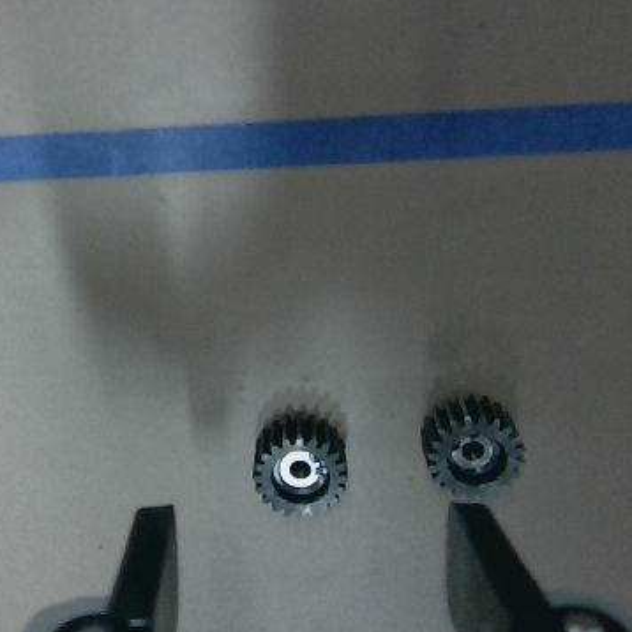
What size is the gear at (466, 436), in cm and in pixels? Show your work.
Actual size ~ 2.3 cm
Edge pixels: (452, 402), (489, 490)
Size in the image = sqrt((489 - 452)**2 + (490 - 402)**2) = 95 px
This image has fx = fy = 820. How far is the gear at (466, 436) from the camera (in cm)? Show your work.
Distance from the camera = focal length * actual size / size in the image = 820 * 2.3 / 95 = 19.9 cm
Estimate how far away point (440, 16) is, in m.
0.18
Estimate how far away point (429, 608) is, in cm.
22.2
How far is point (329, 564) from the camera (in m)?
0.22
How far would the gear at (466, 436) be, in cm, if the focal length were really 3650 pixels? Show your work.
Distance from the camera = focal length * actual size / size in the image = 3650 * 2.3 / 95 = 88.4 cm
